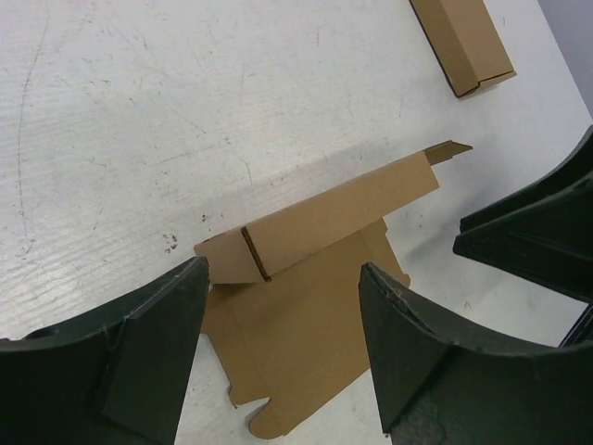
**Question:** So how far away from us is the point at x=150, y=98 in this picture?
**Answer:** about 23.1 cm

**Question:** How much more distant from the viewpoint is the point at x=278, y=131 than the point at x=152, y=431?
**Answer:** about 17.7 cm

**Question:** Give me the range from the camera to the point at x=403, y=100.
**Answer:** about 34.5 cm

**Question:** Which lies at the greater depth: the point at x=128, y=222 or the point at x=362, y=27?
**Answer:** the point at x=362, y=27

